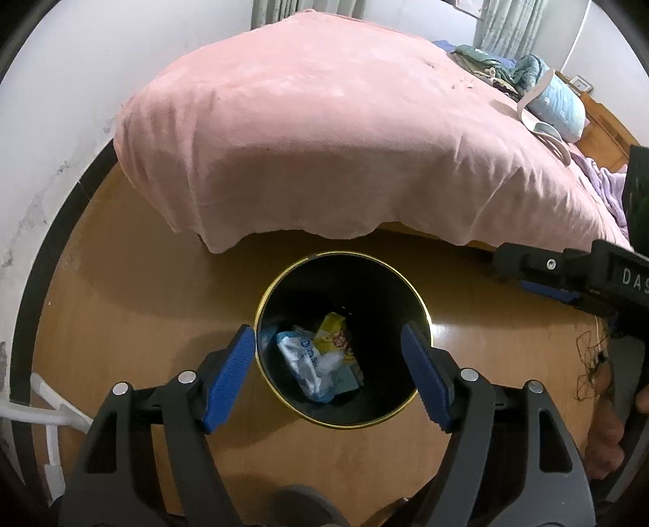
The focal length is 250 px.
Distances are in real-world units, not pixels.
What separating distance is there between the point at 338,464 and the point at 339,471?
0.019 metres

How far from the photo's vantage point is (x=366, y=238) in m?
0.717

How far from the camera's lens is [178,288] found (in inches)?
21.30

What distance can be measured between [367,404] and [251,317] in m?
0.318

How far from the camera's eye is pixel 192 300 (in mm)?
534

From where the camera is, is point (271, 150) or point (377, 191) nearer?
point (271, 150)

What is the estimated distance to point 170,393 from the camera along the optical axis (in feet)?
0.204

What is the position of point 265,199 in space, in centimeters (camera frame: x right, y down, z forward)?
(-8.3, -8.9, 33.0)

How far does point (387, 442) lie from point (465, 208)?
527mm

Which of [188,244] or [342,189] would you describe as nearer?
[342,189]

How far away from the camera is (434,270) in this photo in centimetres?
71.2

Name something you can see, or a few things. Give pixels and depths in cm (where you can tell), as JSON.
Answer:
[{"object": "pink blanket", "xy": [325, 134], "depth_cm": 26.1}, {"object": "round black bin", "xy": [284, 389]}, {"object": "crumpled blue-and-white wrapper", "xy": [302, 361], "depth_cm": 43.6}, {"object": "wooden floor", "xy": [134, 308], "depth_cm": 48.7}, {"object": "yellow snack packet", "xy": [335, 335], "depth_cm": 48.0}]

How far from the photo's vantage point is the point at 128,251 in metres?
0.553

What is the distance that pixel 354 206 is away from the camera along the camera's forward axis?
35.6cm

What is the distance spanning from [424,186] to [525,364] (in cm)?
76.5

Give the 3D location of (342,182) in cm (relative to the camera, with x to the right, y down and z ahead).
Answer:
(2.2, -10.6, 31.2)

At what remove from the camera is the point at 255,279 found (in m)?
0.593

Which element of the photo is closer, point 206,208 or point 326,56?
point 206,208
